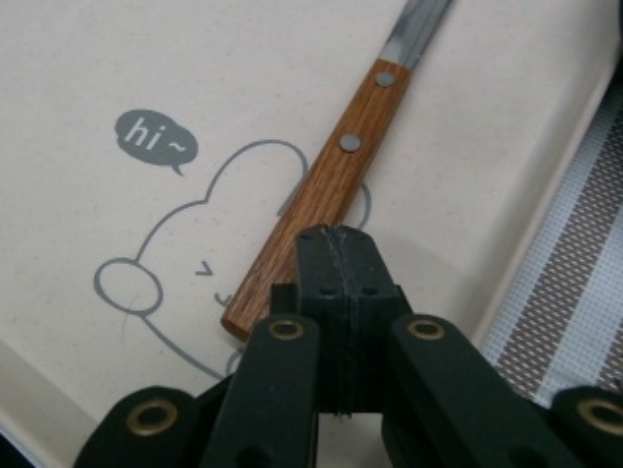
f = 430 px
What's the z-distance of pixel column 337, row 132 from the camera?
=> Approx. 5.1 in.
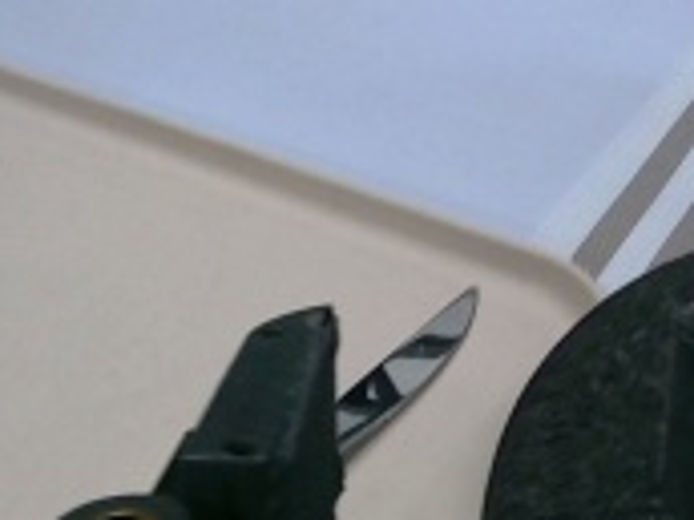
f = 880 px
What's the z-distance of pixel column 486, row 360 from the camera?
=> Approx. 9.4 in.
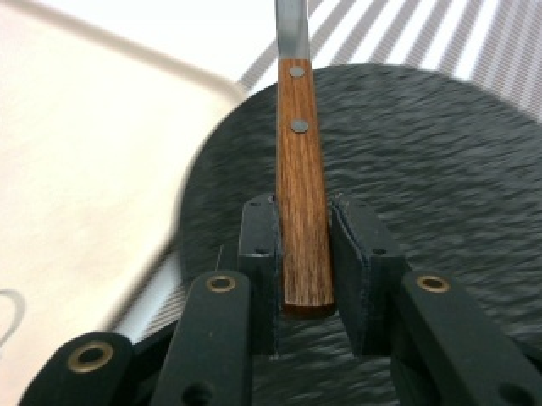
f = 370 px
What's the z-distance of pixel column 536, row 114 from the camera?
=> Approx. 9.2 in.
